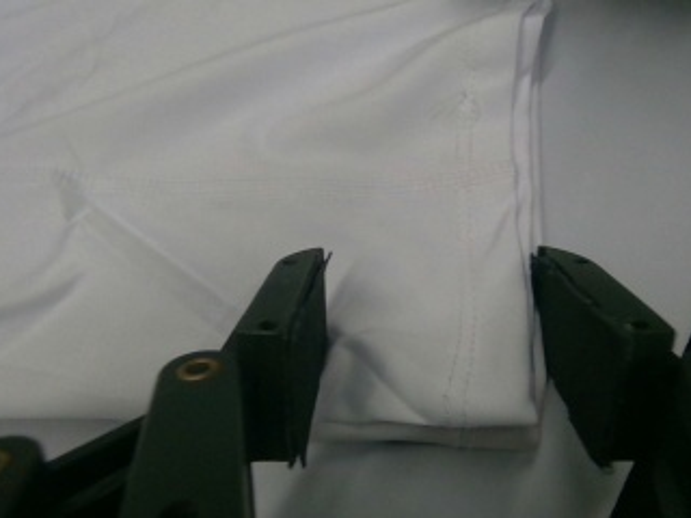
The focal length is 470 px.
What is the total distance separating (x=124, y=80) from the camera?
0.534 ft

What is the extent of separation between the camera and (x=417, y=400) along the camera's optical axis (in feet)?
0.328

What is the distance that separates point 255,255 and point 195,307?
0.065ft

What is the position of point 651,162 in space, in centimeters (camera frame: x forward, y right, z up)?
(12.3, 8.5, 2.7)

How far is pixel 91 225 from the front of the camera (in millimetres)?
134

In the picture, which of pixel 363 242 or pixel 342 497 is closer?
pixel 342 497

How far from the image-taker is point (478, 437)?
9.8cm

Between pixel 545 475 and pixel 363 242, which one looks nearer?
pixel 545 475

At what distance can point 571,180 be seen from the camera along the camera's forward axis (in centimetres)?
12.4

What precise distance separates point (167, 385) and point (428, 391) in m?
0.056

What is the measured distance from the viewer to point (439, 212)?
12.4 centimetres

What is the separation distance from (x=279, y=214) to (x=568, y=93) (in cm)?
9.5

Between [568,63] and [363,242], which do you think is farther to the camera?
[568,63]

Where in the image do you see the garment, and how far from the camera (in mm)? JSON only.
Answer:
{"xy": [430, 324], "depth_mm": 109}

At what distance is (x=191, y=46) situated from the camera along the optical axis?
168 millimetres

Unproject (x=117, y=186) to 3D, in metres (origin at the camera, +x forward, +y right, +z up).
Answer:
(0.140, -0.065, 0.021)

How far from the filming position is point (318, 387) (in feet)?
0.295

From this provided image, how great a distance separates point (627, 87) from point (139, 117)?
152 mm
